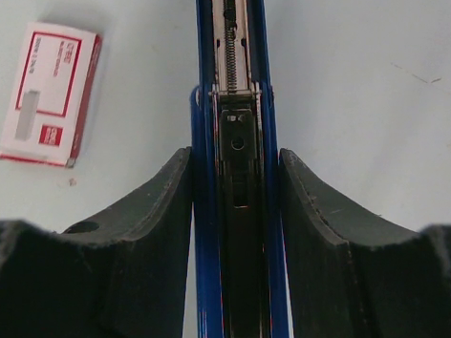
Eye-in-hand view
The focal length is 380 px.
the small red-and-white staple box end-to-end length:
7.3 cm
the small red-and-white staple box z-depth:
19.4 cm
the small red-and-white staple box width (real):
3.7 cm
